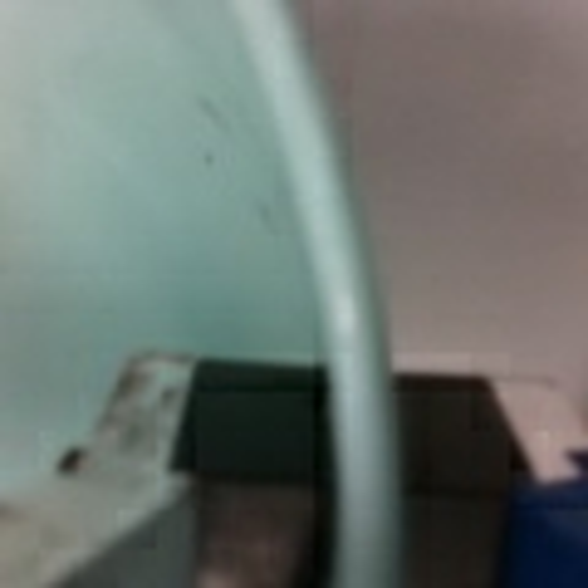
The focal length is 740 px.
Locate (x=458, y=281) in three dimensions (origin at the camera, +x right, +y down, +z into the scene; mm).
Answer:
(44, -11, 229)

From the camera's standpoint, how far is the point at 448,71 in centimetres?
21.0

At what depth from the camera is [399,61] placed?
212mm

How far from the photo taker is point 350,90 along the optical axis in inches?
8.60

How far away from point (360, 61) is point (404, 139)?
0.03m

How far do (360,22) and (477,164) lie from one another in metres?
0.05

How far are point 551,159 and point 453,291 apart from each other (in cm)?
4.8

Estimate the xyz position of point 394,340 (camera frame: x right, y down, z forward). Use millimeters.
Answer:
(26, 7, 242)

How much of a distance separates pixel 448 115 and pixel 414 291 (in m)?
0.05

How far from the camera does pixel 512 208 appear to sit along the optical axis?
0.22m

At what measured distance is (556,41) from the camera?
201 mm

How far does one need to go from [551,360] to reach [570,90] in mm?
78

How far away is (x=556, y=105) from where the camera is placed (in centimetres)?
20.5

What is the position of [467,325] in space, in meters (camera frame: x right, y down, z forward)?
(0.047, 0.002, 0.233)

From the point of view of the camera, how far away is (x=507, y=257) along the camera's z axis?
222 mm

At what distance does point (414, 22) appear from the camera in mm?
209

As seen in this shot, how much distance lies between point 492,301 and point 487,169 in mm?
40

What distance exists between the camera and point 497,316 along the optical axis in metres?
0.23
